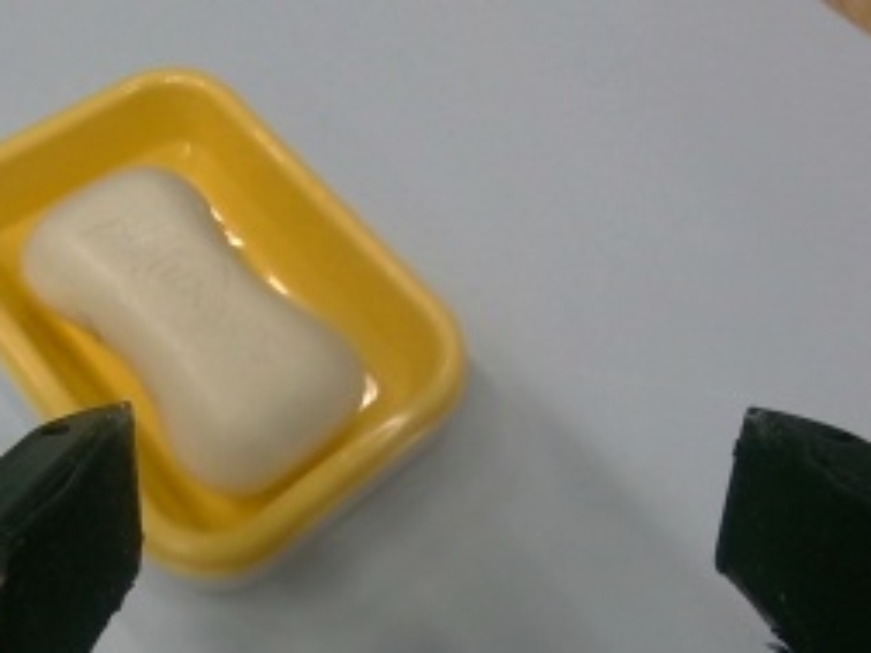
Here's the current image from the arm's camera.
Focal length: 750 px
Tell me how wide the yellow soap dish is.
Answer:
It's about 3.7 in across.
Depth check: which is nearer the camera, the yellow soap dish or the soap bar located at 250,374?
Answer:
The soap bar is nearer.
